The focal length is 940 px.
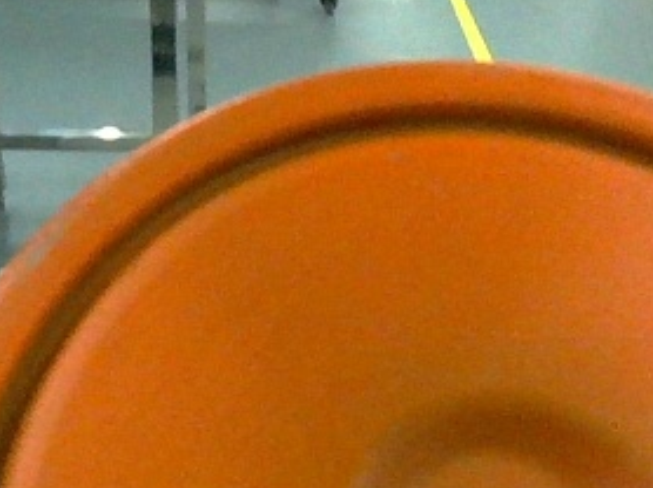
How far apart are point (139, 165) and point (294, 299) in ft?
0.063

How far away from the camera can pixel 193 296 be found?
0.085 m

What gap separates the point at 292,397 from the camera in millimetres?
84

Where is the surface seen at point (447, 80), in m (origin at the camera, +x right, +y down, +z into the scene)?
(0.011, -0.015, 0.090)

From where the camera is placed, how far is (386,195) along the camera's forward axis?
3.48 inches

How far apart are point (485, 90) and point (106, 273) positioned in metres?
0.039

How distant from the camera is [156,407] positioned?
0.265 feet

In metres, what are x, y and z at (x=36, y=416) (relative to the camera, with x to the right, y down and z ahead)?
(-0.025, 0.015, 0.079)

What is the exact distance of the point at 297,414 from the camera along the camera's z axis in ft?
0.274

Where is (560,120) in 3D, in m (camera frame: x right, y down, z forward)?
(0.021, -0.011, 0.089)

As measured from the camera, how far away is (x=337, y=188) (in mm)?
88

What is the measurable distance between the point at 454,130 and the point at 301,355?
2.6cm

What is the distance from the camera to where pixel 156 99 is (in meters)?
1.385

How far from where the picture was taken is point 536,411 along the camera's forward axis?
8.6cm

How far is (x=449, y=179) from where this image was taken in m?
0.089

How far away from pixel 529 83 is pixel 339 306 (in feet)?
0.090
